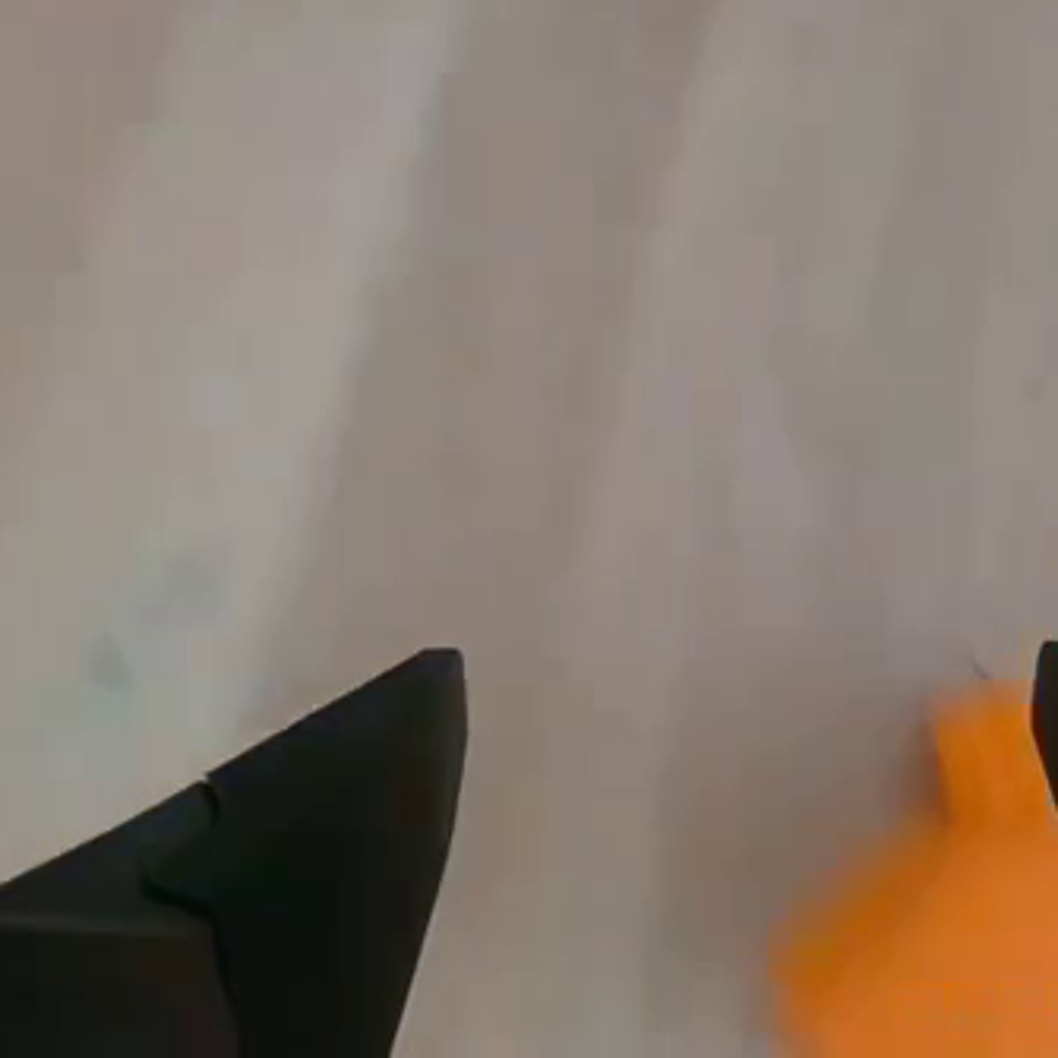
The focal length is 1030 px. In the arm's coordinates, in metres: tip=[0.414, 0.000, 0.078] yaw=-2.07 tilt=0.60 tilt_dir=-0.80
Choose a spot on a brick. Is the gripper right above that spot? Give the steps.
Brick: at (942, 917)
Spot straight below the gripper: (625, 697)
Error right in the picture ≈ 0.058 m
Error up in the picture ≈ -0.039 m
Picture right, in the arm's axes = (cos(yaw), sin(yaw)) = (cos(-2.07), sin(-2.07)) = (-0.479, -0.878)
Picture up, in the arm's axes = (-sin(yaw), cos(yaw)) = (0.878, -0.479)
Move = error right * picture right + error up * picture up = 0.058 * (-0.479, -0.878) + (-0.039) * (0.878, -0.479) = (-0.062, -0.032) m
Target = tip + move = (0.414, 0.000) + (-0.062, -0.032) = (0.352, -0.032) m
Length of the move = sqrt((-0.062)^2 + (-0.032)^2) = 0.070 m
Lined up (within 0.02 m)? 0.070 >= 0.02, so no
